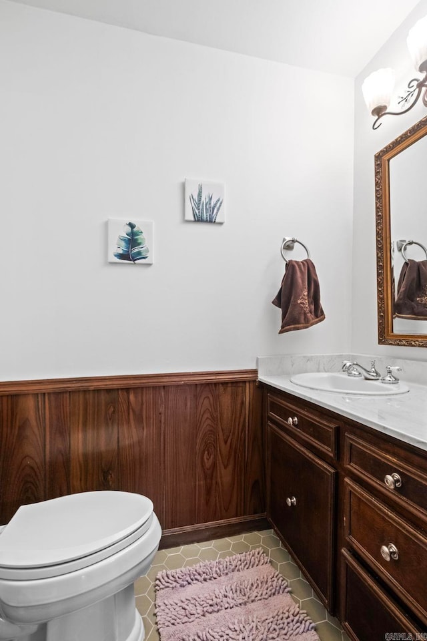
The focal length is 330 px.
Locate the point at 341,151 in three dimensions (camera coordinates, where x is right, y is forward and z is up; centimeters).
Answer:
(72, 186, 95)

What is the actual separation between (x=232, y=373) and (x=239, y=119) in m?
1.30

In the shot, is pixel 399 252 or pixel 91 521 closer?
pixel 91 521

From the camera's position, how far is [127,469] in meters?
1.55

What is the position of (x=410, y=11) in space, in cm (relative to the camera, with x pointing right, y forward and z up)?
(89, 149, 139)

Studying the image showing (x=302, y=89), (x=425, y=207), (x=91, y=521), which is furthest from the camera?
(x=302, y=89)

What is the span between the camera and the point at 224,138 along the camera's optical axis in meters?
1.67

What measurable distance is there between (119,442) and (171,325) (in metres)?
0.59

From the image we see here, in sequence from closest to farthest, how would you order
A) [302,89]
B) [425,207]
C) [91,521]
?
[91,521]
[425,207]
[302,89]

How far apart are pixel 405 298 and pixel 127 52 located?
5.64ft

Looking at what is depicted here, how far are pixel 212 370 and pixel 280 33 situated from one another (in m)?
1.65

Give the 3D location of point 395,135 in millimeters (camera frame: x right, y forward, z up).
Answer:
(866, 1569, 879)

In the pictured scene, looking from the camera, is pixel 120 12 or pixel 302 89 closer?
pixel 120 12

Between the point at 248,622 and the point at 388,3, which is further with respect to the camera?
the point at 388,3

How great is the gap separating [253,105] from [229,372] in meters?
1.38

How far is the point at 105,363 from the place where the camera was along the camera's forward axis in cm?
152

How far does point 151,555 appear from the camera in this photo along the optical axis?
101cm

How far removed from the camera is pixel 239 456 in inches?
66.7

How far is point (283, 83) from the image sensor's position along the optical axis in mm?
1763

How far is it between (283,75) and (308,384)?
1620 millimetres

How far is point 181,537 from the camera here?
1.60m

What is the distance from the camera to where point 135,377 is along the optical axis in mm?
1547

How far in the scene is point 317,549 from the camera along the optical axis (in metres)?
1.19
